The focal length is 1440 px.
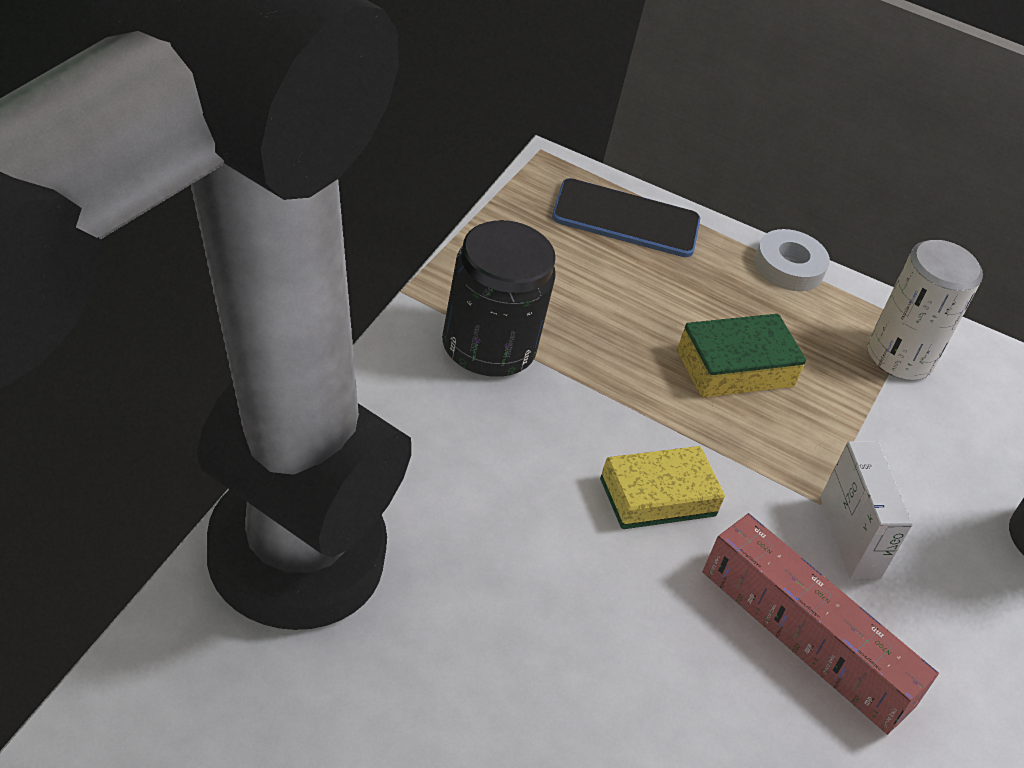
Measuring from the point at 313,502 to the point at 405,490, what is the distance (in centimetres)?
21.3

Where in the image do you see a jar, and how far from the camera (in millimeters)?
(499, 298), 1182 millimeters

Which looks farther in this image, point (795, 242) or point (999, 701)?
point (795, 242)

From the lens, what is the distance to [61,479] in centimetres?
186.7

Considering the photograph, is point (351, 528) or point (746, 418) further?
point (746, 418)

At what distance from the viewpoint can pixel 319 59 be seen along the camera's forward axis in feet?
2.124

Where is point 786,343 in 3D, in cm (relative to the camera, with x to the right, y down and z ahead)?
(24.7, -3.6, 129.5)

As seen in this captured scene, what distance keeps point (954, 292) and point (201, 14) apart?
81.1 centimetres

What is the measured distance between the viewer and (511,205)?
1.424 meters

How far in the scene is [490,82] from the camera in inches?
104.50

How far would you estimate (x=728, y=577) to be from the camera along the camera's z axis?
3.675ft

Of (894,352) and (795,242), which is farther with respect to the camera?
(795,242)

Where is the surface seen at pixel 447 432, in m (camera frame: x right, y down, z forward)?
(-0.054, 0.041, 1.201)

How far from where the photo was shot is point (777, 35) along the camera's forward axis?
1.711 metres

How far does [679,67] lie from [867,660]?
3.140ft

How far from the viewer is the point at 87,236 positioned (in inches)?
26.11

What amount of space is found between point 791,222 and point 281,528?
3.458ft

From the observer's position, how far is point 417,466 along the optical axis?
3.839ft
